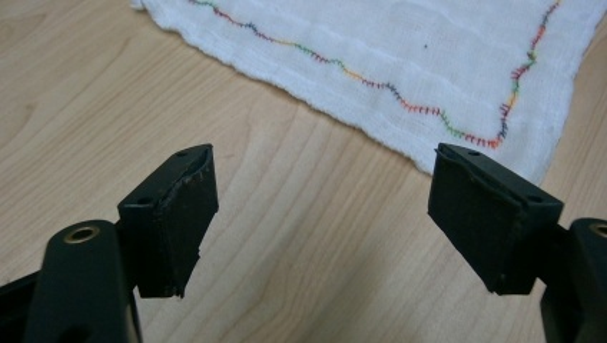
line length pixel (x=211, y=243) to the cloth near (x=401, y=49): 15.1 centimetres.
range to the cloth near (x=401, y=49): 18.4 centimetres.
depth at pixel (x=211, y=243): 13.1 centimetres.
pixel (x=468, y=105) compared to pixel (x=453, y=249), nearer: Pixel (x=453, y=249).
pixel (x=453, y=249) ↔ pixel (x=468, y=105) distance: 8.0 centimetres.
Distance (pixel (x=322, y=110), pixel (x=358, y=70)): 3.5 centimetres.
